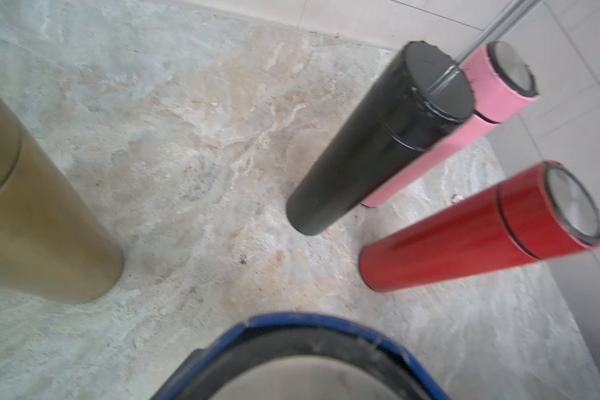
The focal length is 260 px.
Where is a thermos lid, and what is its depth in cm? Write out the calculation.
Pixel: (508, 64)
Edges: (491, 42), (533, 96)
Span in the image = sqrt((533 - 491)^2 + (96 - 42)^2) = 68 px
Physical span ≈ 5.5 cm
Depth = focal length * physical span / span in the image = 260 * 5.5 / 68 = 21.0 cm
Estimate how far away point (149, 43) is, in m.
0.37
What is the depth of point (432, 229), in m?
0.26
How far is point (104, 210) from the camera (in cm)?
27.3
